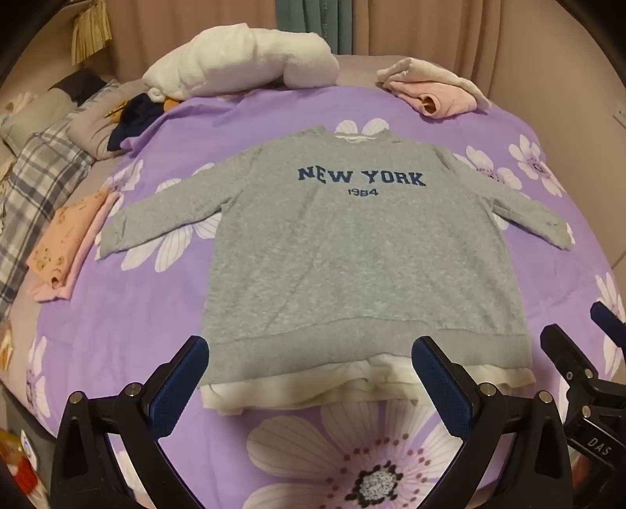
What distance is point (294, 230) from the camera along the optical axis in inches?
11.85

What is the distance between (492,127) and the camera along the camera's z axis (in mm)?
458

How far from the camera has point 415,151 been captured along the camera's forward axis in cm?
41.6

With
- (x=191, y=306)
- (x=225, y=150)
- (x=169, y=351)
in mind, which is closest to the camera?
(x=169, y=351)

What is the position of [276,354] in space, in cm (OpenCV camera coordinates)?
(-3.3, 7.8, 20.9)

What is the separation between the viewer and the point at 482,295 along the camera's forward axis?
239mm

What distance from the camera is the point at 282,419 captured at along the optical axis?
0.606 feet

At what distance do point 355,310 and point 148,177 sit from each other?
49.8cm

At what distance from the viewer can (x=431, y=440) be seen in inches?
6.42

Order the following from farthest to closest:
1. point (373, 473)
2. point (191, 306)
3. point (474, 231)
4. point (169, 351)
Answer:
point (474, 231) → point (191, 306) → point (169, 351) → point (373, 473)

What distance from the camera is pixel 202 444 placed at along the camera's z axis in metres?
0.168

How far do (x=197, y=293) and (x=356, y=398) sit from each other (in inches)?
8.23

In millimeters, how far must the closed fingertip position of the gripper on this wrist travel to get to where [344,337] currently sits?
93

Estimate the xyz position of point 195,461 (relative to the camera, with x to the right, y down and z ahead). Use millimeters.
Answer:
(-112, 184, 156)

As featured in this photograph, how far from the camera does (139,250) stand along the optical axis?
30.8 cm

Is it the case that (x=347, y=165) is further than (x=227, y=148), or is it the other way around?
(x=227, y=148)

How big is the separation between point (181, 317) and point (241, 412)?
129 millimetres

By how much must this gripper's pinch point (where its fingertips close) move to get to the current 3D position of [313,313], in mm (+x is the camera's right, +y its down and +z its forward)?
(2, 9, 103)

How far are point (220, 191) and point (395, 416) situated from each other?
387mm

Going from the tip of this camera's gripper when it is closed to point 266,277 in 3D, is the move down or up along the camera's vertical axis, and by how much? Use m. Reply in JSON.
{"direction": "up", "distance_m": 0.025}

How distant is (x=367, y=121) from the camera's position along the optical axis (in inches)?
18.55

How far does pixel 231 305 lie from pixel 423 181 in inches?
13.95

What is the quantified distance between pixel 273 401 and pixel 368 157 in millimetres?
411

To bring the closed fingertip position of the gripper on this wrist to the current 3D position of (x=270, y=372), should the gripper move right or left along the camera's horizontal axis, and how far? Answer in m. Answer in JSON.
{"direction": "left", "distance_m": 0.037}

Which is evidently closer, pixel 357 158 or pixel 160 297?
pixel 160 297

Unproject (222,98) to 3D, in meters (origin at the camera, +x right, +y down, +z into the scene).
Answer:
(-0.229, -0.436, 0.472)
